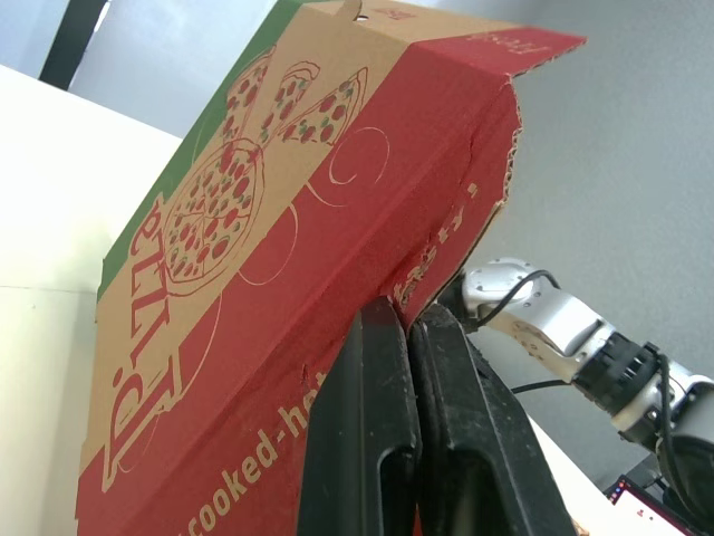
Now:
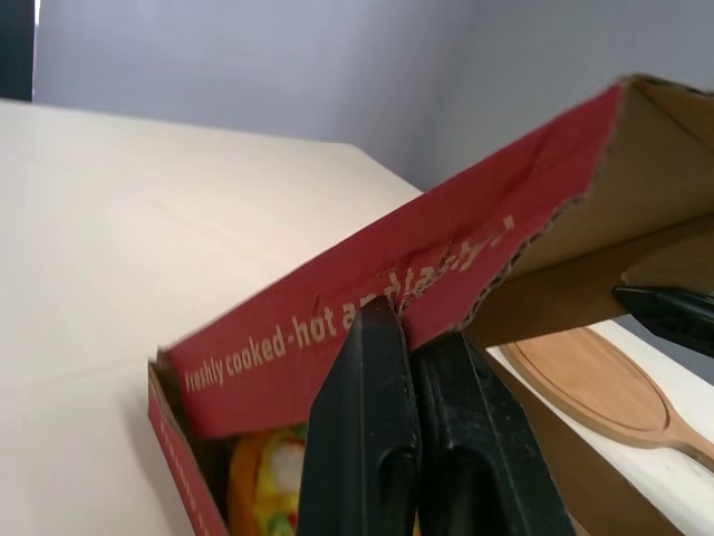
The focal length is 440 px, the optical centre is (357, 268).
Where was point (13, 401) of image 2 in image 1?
out of view
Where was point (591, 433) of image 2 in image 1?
hidden
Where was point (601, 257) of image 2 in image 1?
hidden
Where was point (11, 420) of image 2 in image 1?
out of view
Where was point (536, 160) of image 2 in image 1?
on the gripper
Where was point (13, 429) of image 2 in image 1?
out of view
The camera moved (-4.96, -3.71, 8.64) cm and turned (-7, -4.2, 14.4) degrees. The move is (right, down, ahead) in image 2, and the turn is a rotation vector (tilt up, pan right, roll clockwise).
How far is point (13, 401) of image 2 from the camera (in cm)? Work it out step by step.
Match in image 1: out of view, so can't triangulate
Depth by eye ≈ 21.8 cm
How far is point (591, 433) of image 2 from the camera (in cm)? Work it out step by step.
Match in image 1: hidden, so can't triangulate
Depth by eye ≈ 39.8 cm
